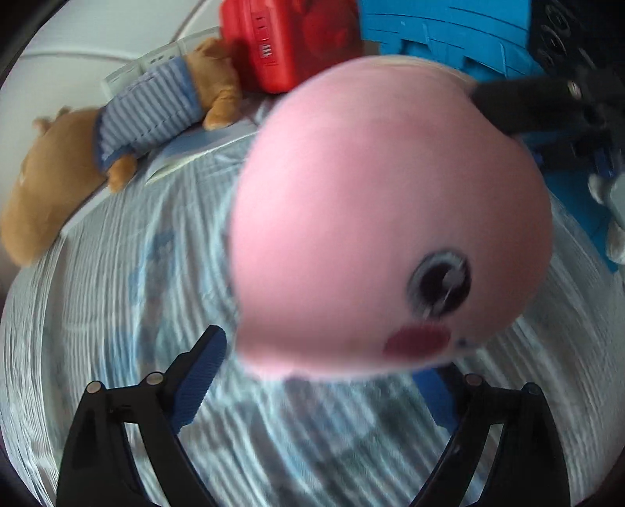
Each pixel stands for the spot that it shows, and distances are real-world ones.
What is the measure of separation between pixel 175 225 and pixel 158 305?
8.1cm

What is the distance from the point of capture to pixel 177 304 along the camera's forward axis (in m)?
0.151

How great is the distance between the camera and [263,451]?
0.098 metres

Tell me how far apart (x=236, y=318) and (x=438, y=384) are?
0.387 feet

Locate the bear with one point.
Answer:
(116, 129)

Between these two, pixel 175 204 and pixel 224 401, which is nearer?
pixel 224 401

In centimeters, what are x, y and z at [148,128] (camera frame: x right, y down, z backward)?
(-21.7, -18.1, -22.7)

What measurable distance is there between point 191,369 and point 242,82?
439 millimetres

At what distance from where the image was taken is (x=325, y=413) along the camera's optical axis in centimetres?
10.9

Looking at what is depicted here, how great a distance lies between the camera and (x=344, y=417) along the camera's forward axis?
0.107 meters

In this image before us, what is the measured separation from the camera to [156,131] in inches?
9.47

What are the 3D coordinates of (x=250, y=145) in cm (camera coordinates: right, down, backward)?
(-7.3, -14.2, -25.7)

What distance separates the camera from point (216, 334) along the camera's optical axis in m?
0.101

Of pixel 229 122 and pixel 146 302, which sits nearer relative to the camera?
pixel 146 302

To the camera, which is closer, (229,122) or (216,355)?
(216,355)

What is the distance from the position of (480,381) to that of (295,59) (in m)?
0.422

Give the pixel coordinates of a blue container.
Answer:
(449, 35)

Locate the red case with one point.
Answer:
(289, 42)

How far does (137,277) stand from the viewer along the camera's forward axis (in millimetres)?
167

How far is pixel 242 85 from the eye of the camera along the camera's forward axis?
0.325 meters
